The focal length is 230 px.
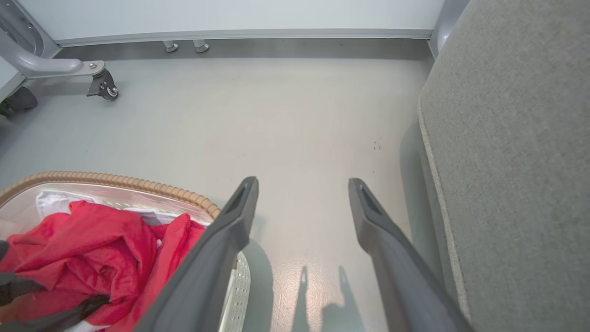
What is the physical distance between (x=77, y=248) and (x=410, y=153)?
0.441 m

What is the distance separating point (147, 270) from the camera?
20.4 centimetres

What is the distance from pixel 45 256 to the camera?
0.182 meters

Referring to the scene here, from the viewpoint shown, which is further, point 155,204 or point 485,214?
point 155,204

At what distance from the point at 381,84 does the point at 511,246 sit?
41.4 centimetres

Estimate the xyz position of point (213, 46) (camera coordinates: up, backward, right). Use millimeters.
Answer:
(325, -615, -220)

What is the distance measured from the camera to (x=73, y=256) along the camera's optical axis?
0.605 ft

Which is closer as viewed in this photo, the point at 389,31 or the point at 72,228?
the point at 72,228

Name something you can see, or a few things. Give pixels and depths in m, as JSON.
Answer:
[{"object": "clothing", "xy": [91, 240], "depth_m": 0.184}, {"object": "floor", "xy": [277, 115], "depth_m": 0.459}]

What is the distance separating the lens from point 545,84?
0.122m

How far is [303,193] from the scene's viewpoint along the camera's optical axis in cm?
36.7

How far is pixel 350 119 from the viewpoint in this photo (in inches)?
17.31

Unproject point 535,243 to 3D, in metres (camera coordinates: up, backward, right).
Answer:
(-0.044, -0.122, 0.136)

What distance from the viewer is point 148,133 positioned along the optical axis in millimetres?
465

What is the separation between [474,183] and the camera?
178 mm

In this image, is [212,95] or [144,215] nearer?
[144,215]

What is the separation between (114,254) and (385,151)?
15.25 inches

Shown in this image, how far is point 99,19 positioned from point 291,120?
51.5 centimetres
